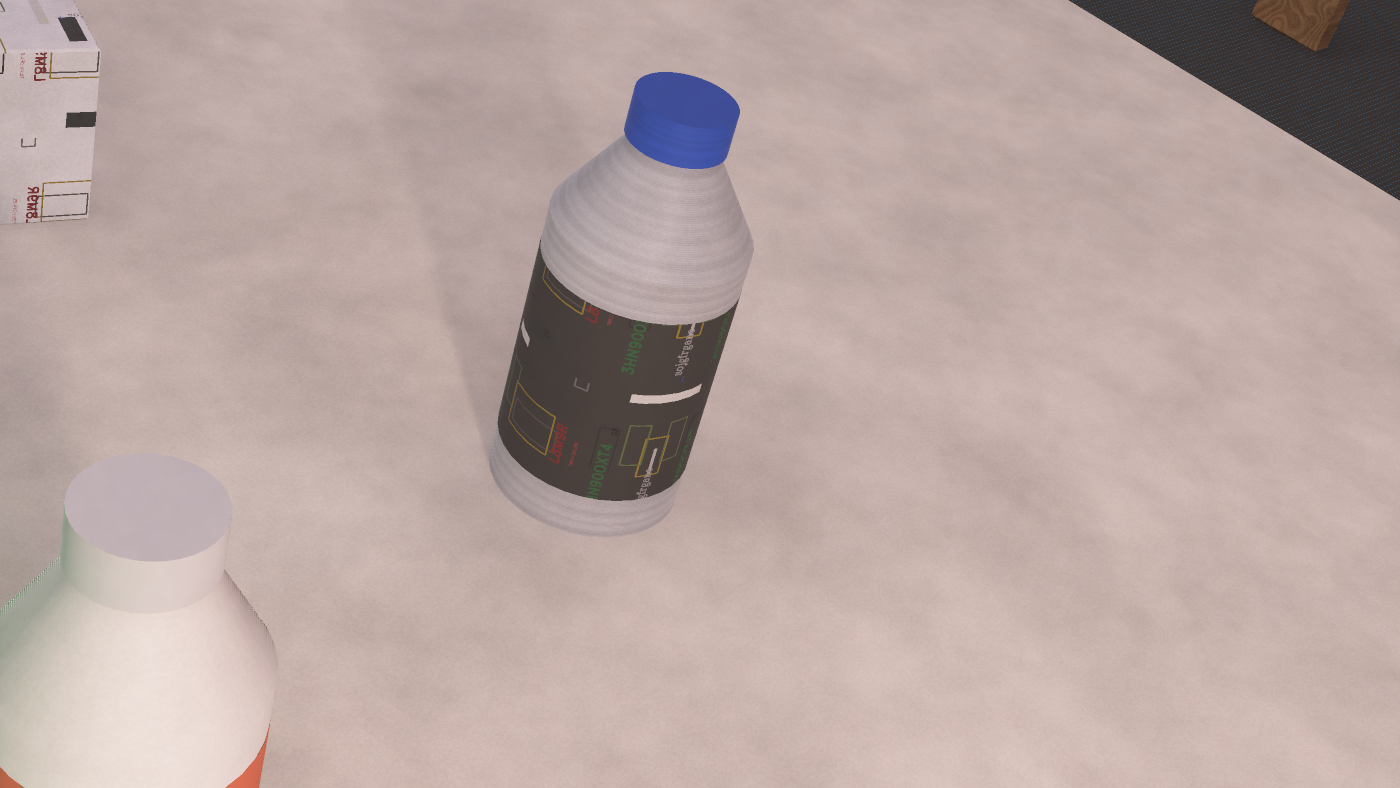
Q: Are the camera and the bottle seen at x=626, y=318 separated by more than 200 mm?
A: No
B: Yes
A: B
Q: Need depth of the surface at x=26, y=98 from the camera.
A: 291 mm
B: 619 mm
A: B
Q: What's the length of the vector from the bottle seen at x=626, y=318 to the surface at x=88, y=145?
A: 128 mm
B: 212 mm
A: B
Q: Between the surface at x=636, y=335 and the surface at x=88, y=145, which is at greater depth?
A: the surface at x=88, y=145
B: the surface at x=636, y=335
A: A
